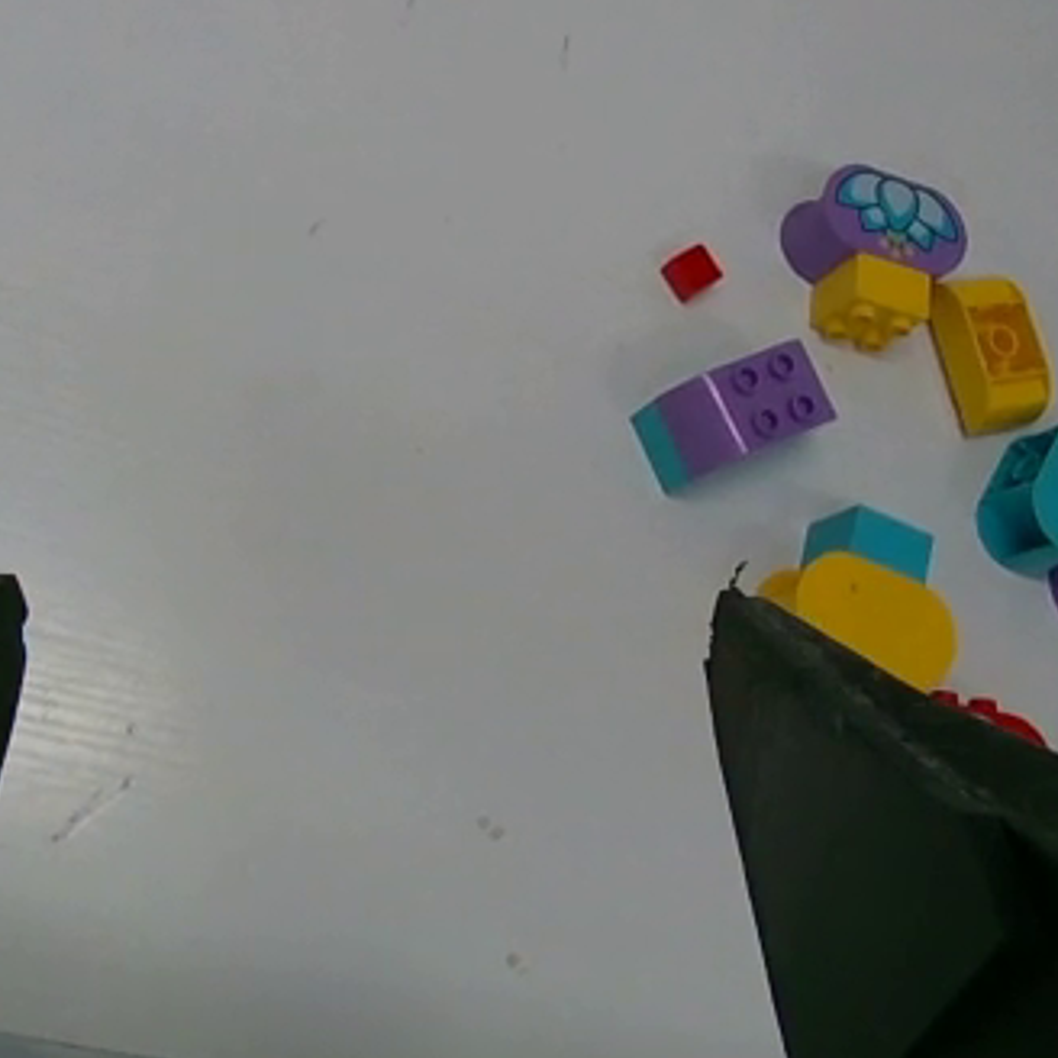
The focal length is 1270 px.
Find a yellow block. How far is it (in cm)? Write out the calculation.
Position in the image: (985, 333)
Endpoints: (969, 280), (1015, 428)
Size in pixels = √((1015 - 969)² + (428 - 280)²) = 155 px
Real size ≈ 6.0 cm
Distance from the camera = focal length × real size / size in pixels = 1270 × 6.0 / 155 = 49.2 cm
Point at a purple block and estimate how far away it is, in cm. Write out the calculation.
Position in the image: (872, 211)
Endpoints: (781, 226), (958, 217)
Size in pixels = √((958 - 781)² + (226 - 217)²) = 177 px
Real size ≈ 6.7 cm
Distance from the camera = focal length × real size / size in pixels = 1270 × 6.7 / 177 = 48.1 cm
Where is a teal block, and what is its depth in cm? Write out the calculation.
Position in the image: (872, 533)
Endpoints: (809, 531), (930, 550)
Size in pixels = √((930 - 809)² + (550 - 531)²) = 122 px
Real size ≈ 4.1 cm
Distance from the camera = focal length × real size / size in pixels = 1270 × 4.1 / 122 = 42.7 cm
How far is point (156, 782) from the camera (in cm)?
38.1
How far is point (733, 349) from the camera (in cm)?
47.9
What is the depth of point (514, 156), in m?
0.47
